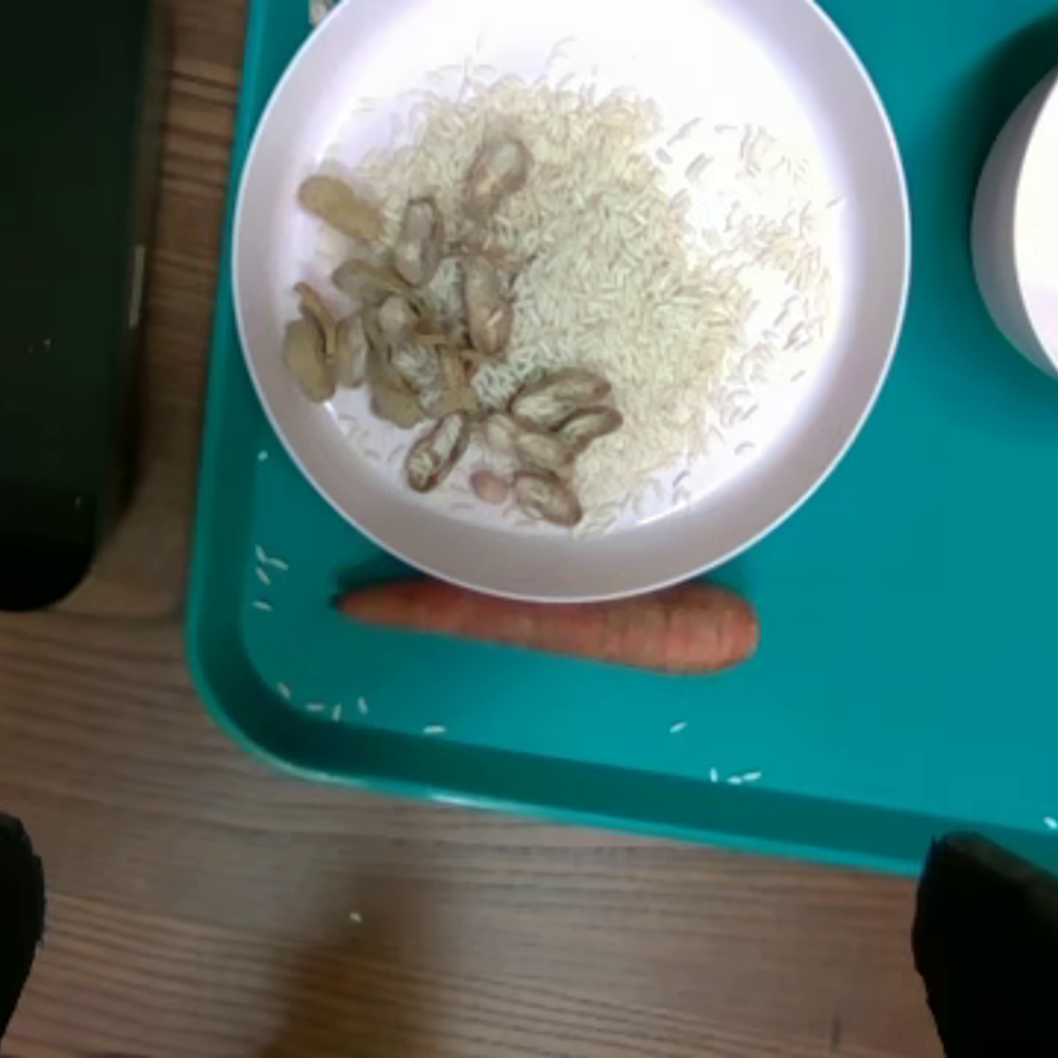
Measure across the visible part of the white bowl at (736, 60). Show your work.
Real span ≈ 18.7 cm
Opposite edges: (236, 301), (903, 301)
Span in pixels = 903 - 236 = 667 px
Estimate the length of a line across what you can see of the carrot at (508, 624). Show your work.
Real span ≈ 11.9 cm
Opposite edges: (362, 622), (756, 630)
Span in pixels = sqrt((756 - 362)^2 + (630 - 622)^2) = 394 px
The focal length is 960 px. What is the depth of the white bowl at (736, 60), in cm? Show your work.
Distance from the camera = focal length * real span / span in pixels = 960 * 18.7 / 667 = 26.9 cm
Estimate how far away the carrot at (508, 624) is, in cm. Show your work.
Distance from the camera = focal length * real span / span in pixels = 960 * 11.9 / 394 = 29.0 cm
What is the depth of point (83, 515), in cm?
30.0
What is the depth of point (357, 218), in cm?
26.9
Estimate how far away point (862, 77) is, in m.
0.248
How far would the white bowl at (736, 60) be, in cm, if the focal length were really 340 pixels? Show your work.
Distance from the camera = focal length * real span / span in pixels = 340 * 18.7 / 667 = 9.5 cm
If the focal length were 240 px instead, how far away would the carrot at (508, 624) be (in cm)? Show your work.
Distance from the camera = focal length * real span / span in pixels = 240 * 11.9 / 394 = 7.2 cm
